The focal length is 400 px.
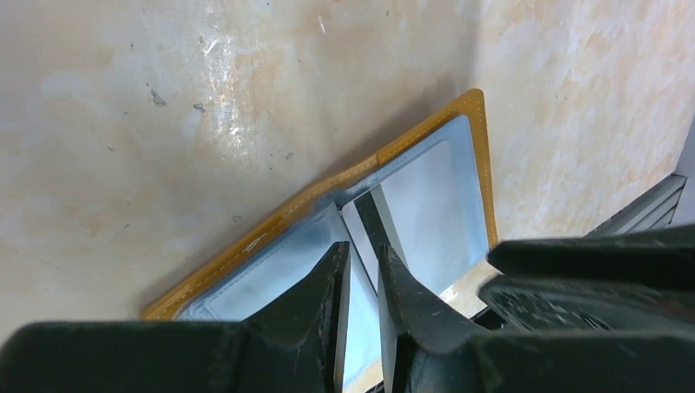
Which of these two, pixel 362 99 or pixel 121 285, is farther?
pixel 362 99

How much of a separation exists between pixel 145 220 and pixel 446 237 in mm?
136

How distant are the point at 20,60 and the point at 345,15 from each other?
0.092 metres

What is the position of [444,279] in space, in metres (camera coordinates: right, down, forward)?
(0.052, 0.044, 0.211)

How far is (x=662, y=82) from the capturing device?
357 millimetres

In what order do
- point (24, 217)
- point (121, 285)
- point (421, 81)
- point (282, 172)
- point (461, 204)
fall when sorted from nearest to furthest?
1. point (24, 217)
2. point (121, 285)
3. point (282, 172)
4. point (421, 81)
5. point (461, 204)

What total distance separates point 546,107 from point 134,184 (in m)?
0.231

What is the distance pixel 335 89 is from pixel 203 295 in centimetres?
8.7

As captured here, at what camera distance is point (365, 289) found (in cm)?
17.7

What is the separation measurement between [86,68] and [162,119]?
21 mm

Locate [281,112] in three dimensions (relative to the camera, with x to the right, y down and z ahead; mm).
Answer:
(-22, -28, 136)

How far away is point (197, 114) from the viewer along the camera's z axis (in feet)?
0.393

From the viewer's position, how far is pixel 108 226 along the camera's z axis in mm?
115

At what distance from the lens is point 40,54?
94 millimetres

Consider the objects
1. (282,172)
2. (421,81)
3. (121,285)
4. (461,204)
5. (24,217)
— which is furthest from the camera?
(461,204)

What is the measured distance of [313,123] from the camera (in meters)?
0.145

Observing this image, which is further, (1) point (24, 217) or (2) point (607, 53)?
(2) point (607, 53)

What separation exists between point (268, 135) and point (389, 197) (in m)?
0.058

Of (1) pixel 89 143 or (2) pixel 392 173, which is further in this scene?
(2) pixel 392 173

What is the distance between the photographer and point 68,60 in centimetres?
9.8

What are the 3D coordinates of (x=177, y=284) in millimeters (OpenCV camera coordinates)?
(-56, 29, 134)

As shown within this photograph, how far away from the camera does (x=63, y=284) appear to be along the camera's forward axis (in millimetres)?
113

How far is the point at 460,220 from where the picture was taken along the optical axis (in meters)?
0.200
